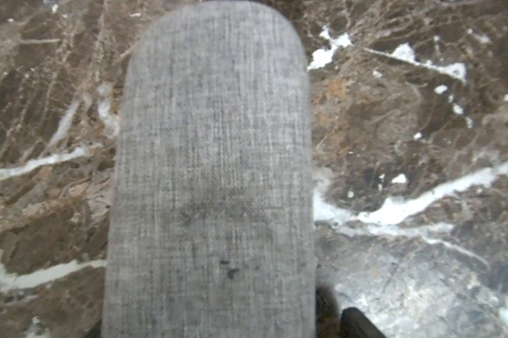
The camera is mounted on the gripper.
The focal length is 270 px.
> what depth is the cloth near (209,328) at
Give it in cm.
6.4cm.
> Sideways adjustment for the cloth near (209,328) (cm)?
Left 0.6cm.
